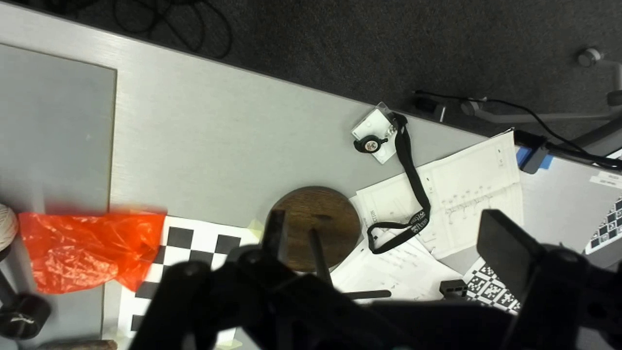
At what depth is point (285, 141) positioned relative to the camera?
56.6cm

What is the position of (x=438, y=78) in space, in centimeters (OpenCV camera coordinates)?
(46.8, -35.8, 132.0)

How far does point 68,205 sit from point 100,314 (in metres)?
0.229

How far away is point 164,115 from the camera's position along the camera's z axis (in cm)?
53.1

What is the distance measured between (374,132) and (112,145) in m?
0.401

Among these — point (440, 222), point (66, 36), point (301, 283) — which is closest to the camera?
point (301, 283)

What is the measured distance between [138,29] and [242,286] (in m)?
1.285

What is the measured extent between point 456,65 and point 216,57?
858mm

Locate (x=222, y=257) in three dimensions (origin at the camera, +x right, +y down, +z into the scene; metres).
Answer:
(-0.160, 0.147, 0.639)

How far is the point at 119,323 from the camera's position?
26.43 inches

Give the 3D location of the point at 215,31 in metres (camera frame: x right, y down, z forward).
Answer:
(-0.320, -0.479, 1.183)

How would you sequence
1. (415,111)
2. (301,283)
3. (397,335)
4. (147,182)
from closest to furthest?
(397,335) < (301,283) < (147,182) < (415,111)

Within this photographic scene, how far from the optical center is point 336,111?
0.555 metres

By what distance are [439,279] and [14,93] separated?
765mm

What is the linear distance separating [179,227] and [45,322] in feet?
0.983

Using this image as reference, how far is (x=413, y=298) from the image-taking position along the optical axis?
0.721 meters

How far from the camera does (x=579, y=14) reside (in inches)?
50.25

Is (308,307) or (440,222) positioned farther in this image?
(440,222)

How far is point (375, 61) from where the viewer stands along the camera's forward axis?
1272 mm

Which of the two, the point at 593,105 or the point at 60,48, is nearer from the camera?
the point at 60,48

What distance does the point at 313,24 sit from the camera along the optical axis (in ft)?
3.946

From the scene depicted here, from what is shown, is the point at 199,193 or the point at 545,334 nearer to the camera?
the point at 545,334

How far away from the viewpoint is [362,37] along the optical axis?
4.053 ft
